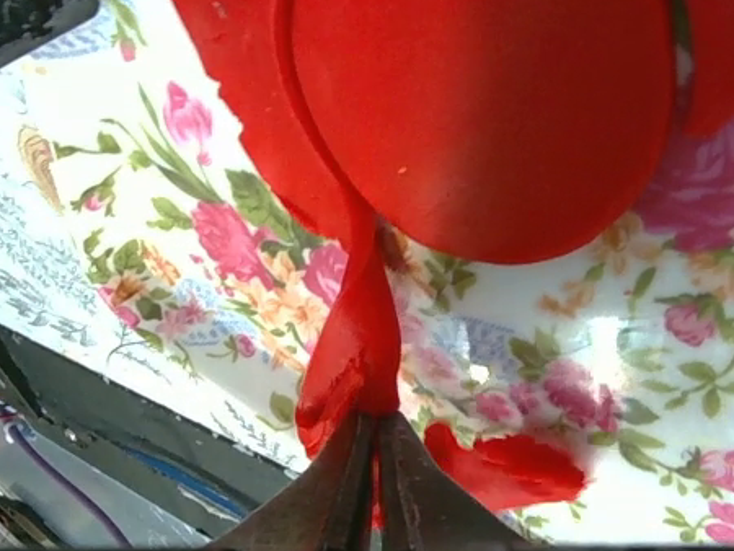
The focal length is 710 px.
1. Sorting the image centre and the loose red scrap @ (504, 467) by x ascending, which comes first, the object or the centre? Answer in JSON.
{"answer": "the centre"}
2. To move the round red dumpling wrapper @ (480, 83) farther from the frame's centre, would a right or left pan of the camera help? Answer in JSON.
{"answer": "left"}
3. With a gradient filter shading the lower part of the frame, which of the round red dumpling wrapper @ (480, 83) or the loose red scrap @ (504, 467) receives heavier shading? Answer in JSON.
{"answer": "the loose red scrap"}
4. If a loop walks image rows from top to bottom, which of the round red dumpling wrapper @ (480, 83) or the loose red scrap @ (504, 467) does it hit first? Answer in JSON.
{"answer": "the round red dumpling wrapper"}
